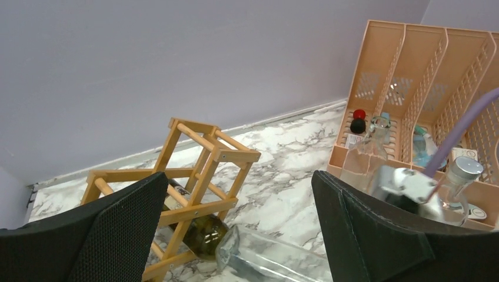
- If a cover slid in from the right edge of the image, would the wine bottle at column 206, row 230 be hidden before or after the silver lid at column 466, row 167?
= after
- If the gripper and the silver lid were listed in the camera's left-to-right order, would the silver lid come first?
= no
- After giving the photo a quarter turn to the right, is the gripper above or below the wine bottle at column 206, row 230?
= below
